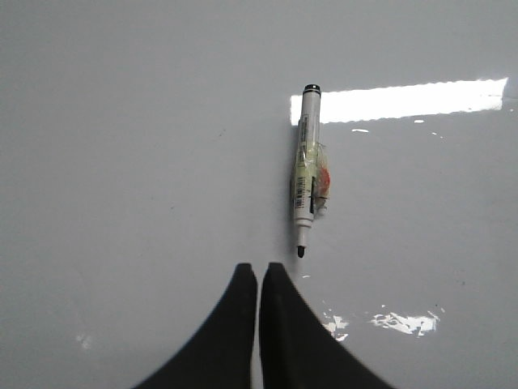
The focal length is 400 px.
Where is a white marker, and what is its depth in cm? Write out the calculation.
Position in the image: (304, 174)
Opposite edges: (302, 256), (309, 85)
Span in the image = √((309 - 302)² + (256 - 85)²) = 171 px
True span ≈ 13.2 cm
Depth = focal length · true span / span in the image = 400 · 13.2 / 171 = 30.9 cm
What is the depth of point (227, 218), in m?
0.304
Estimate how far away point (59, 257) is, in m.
0.293
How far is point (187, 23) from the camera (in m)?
0.379
